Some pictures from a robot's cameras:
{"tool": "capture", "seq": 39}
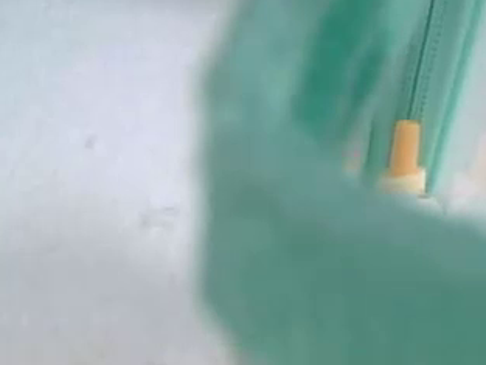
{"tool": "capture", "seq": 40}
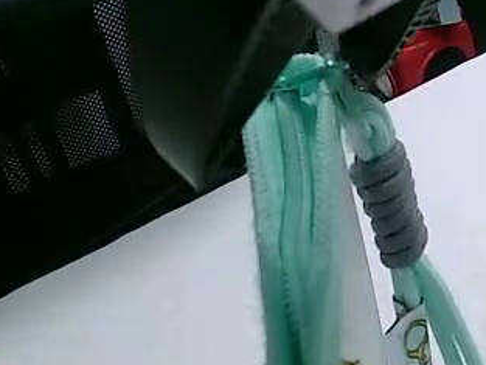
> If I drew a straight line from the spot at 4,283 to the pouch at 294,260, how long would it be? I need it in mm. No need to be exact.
590
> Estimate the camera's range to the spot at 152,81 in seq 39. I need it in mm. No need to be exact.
408
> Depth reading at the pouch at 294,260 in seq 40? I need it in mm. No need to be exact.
141
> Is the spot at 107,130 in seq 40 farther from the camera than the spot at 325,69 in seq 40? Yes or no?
Yes
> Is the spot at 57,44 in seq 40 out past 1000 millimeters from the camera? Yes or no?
No
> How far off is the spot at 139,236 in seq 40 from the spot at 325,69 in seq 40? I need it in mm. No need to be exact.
436
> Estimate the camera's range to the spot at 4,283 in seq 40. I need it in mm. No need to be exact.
679
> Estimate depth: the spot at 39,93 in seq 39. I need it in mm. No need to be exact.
400
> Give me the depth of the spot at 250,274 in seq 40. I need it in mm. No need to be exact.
494
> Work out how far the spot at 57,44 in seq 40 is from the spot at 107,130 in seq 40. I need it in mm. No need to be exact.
92
